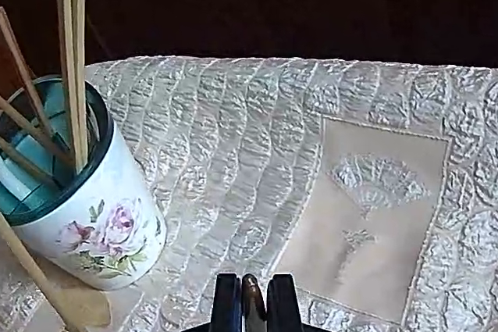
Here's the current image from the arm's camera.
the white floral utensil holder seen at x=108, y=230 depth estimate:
33.5 centimeters
